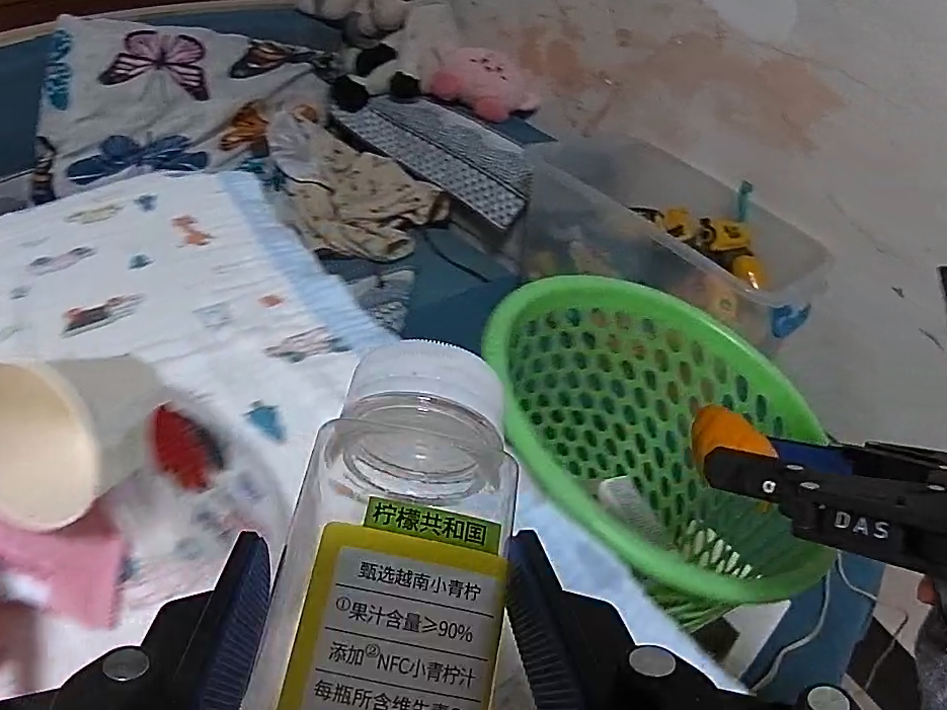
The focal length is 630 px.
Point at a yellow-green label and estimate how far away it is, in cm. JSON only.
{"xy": [414, 521], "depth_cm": 11.4}
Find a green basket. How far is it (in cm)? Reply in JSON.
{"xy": [606, 370], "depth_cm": 48.3}
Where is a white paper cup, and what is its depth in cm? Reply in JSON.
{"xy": [49, 434], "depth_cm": 21.2}
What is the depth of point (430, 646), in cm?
9.8
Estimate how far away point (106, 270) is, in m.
0.41
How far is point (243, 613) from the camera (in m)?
0.10
